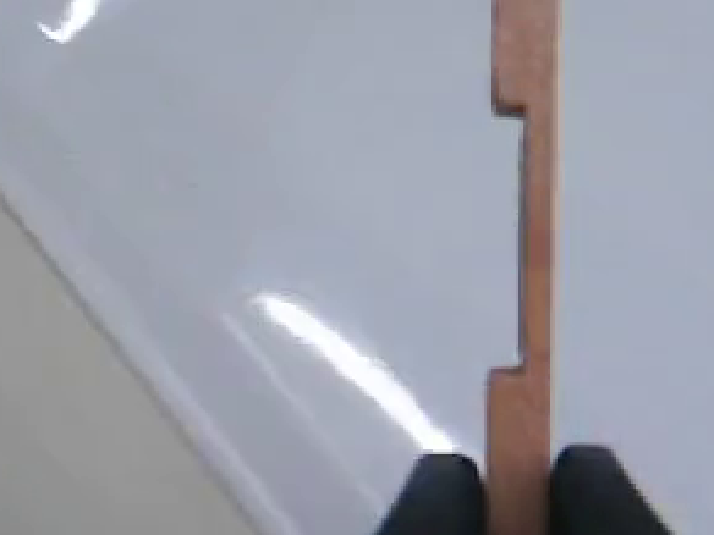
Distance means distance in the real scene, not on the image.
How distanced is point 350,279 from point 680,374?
0.241ft

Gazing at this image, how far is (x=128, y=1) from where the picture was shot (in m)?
0.30

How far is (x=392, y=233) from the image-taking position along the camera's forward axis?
26.7cm

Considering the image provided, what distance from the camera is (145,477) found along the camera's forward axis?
9.88 inches

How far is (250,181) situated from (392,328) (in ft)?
0.16

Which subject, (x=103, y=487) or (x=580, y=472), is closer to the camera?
(x=580, y=472)

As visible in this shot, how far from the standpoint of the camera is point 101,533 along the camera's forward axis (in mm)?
247

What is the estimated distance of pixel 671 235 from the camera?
257 millimetres

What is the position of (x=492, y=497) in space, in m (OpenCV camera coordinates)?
(0.013, 0.021, 0.111)

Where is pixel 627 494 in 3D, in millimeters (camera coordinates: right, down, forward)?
(24, 20, 104)

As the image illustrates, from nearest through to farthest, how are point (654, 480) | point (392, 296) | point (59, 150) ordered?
point (654, 480), point (392, 296), point (59, 150)

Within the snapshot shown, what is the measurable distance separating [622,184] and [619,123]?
0.052ft

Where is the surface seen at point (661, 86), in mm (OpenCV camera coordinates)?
(70, -42, 273)

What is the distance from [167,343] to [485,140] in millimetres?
84

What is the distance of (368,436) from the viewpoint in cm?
24.7

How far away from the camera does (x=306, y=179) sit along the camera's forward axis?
27.6cm

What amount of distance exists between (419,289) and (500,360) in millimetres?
24

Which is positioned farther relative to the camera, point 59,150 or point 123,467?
point 59,150

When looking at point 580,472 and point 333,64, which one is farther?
point 333,64

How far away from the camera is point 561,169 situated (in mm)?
267

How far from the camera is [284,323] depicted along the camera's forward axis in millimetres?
261

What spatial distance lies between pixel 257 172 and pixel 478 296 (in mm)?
60

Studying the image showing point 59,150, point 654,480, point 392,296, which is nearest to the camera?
point 654,480
